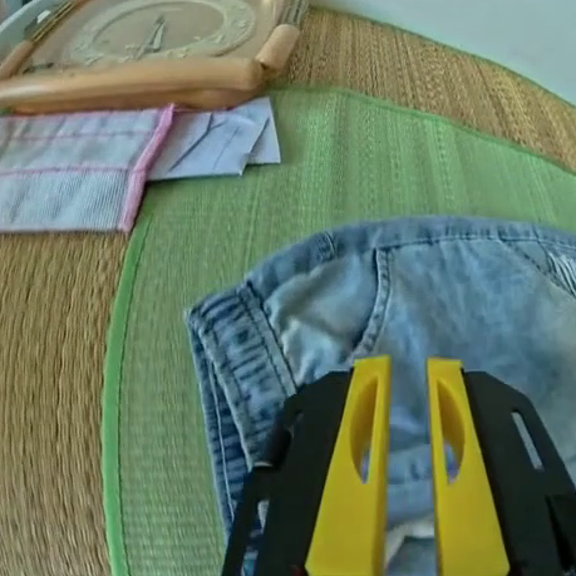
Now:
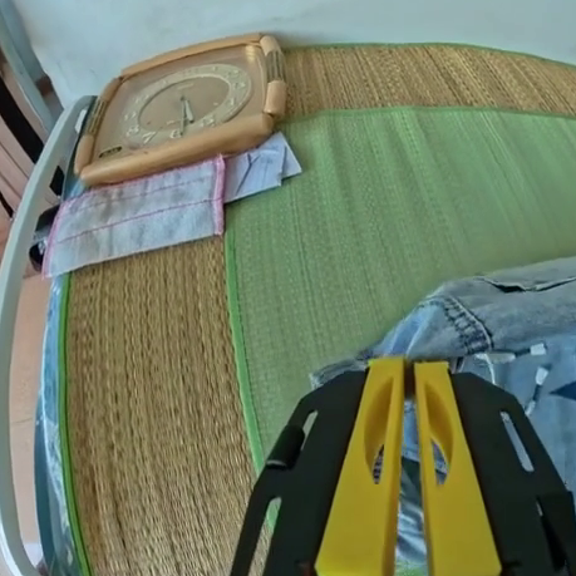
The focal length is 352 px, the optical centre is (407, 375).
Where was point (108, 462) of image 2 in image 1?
out of view
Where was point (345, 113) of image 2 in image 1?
[364, 100]
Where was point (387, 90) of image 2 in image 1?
[423, 91]
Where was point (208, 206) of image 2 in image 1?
[123, 179]
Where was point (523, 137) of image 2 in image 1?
[570, 203]
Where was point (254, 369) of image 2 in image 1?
[130, 493]
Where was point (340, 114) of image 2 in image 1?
[357, 99]
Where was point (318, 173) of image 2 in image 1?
[302, 172]
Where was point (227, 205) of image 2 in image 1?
[152, 184]
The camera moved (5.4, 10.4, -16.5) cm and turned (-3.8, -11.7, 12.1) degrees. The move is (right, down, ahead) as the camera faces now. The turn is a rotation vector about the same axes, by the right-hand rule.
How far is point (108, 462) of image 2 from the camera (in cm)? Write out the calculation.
In image 1: out of view, so can't triangulate
Depth by eye ~ 32.4 cm
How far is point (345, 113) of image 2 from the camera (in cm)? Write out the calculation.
In image 1: (364, 100)
Lens distortion: too large to triangulate
Depth by eye ~ 50.6 cm
